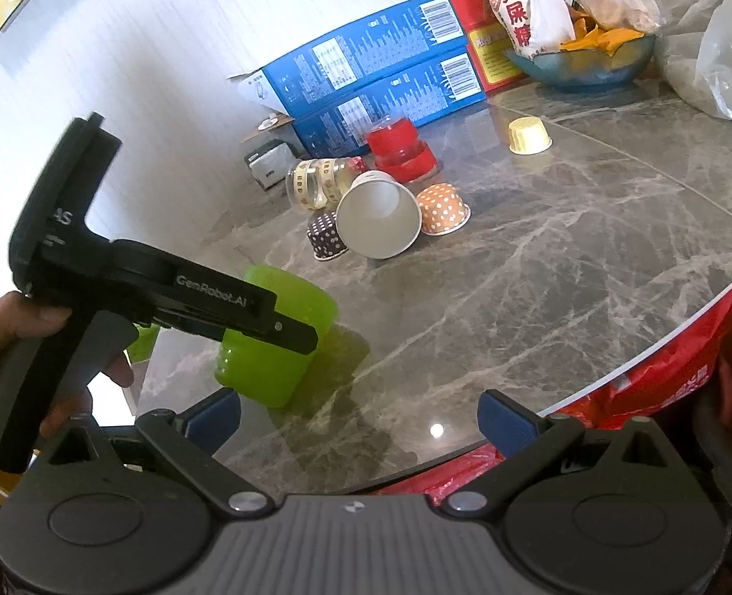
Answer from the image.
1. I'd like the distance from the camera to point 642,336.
165mm
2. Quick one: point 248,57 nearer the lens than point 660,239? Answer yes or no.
No
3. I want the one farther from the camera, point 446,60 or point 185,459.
Point 446,60
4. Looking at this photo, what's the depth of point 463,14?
469mm
